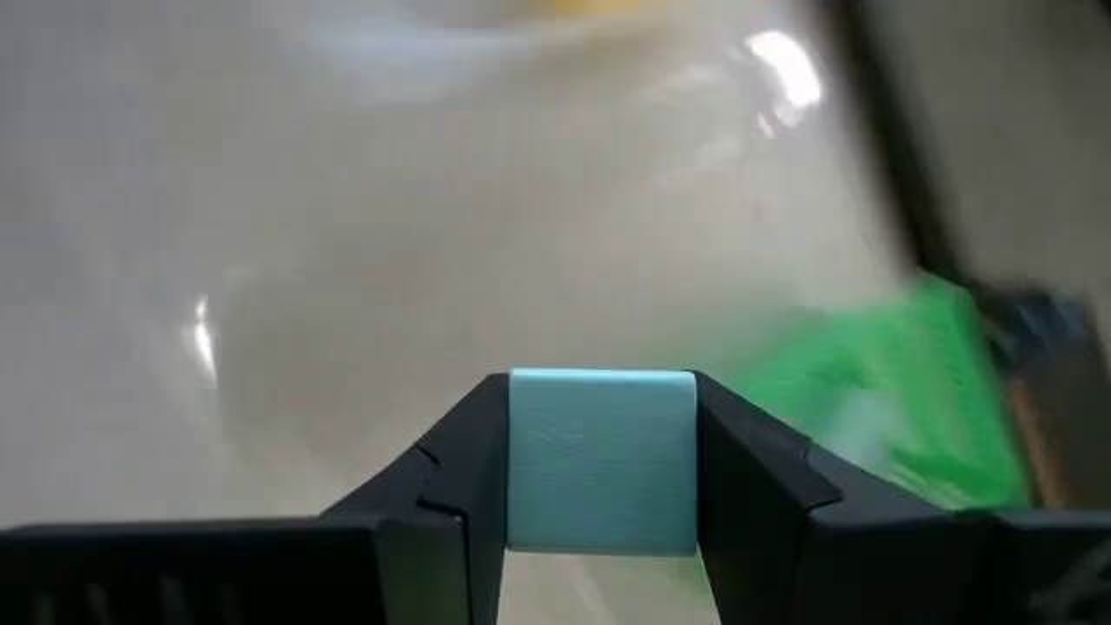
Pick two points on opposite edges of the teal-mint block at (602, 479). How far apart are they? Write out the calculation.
True size: about 2.8 cm
Endpoints: (602, 370), (602, 554)
Size in pixels = 554 - 370 = 184 px
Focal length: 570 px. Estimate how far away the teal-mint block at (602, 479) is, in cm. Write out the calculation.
Depth = focal length * true size / size in pixels = 570 * 2.8 / 184 = 8.7 cm
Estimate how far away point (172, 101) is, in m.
0.188
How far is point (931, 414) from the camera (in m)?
0.285
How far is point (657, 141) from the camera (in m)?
0.258
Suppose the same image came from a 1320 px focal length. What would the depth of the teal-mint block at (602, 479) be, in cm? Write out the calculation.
Depth = focal length * true size / size in pixels = 1320 * 2.8 / 184 = 20.1 cm
